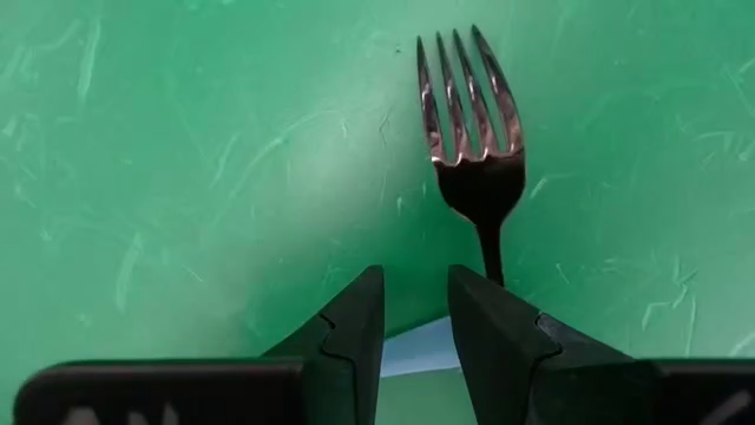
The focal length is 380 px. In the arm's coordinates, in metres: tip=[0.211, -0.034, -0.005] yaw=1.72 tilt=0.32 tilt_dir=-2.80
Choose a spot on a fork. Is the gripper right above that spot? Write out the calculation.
Fork: at (481, 187)
Going straight down, the gripper lands at: (416, 282)
Offset right in the image ~ 0.018 m
Offset up in the image ~ 0.028 m
Image right, in the arm's axes = (cos(yaw), sin(yaw)) = (cos(1.72), sin(1.72)) = (-0.149, 0.989)
Image up, in the arm's axes = (-sin(yaw), cos(yaw)) = (-0.989, -0.149)
Move = offset right * image right + offset up * image up = 0.018 * (-0.149, 0.989) + 0.028 * (-0.989, -0.149) = (-0.030, 0.014) m
Target = tip + move = (0.211, -0.034) + (-0.030, 0.014) = (0.181, -0.020) m
Length of the move = sqrt((-0.030)**2 + 0.014**2) = 0.033 m
Lined up (within 0.02 m)? 0.033 >= 0.02, so no
